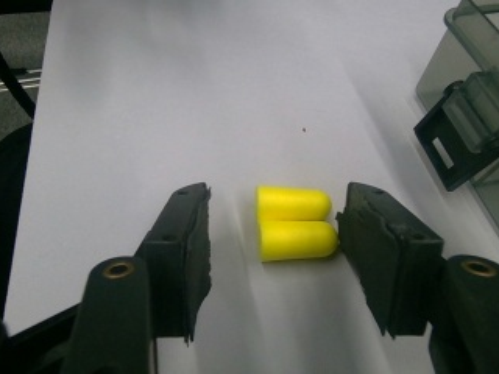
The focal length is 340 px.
* **the small yellow foam earplug near (286,204) real-world length:** 2cm
